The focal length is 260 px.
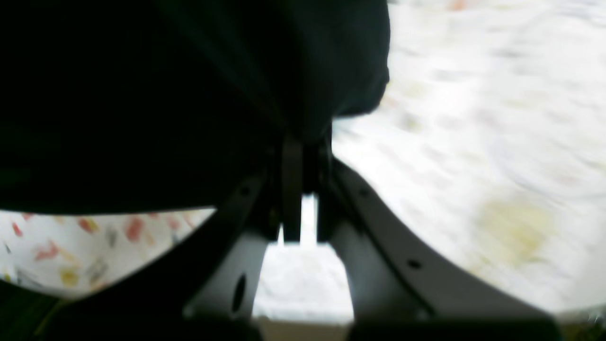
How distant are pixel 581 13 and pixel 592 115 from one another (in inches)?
3.07

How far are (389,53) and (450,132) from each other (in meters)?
0.076

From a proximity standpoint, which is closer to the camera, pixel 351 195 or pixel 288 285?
pixel 351 195

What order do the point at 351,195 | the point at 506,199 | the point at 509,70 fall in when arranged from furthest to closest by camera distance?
the point at 506,199, the point at 509,70, the point at 351,195

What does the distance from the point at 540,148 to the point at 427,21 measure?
139 millimetres

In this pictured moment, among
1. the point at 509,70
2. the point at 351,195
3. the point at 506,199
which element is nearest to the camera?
the point at 351,195

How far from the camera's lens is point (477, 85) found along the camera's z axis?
18.6cm

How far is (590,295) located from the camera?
259 mm

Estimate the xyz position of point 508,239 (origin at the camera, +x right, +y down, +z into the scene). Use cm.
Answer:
(18.4, 6.2, 23.1)

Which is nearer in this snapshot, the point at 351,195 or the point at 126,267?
the point at 351,195

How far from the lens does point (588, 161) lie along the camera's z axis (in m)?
0.212

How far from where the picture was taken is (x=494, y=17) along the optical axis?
171 mm

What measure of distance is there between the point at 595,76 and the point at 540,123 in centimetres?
4.8

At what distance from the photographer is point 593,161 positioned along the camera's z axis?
0.212 metres

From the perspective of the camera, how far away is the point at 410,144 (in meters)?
0.198

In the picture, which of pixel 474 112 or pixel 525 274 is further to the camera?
pixel 525 274

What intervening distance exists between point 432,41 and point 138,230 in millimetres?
257

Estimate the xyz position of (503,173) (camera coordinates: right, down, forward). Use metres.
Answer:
(0.164, 0.002, 0.210)

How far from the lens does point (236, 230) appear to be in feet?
0.218

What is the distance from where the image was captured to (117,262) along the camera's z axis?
0.687 feet

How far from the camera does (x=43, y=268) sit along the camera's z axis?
0.669 ft

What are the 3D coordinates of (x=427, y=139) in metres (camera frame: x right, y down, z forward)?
(0.094, -0.024, 0.197)

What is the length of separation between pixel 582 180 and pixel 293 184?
0.271 m
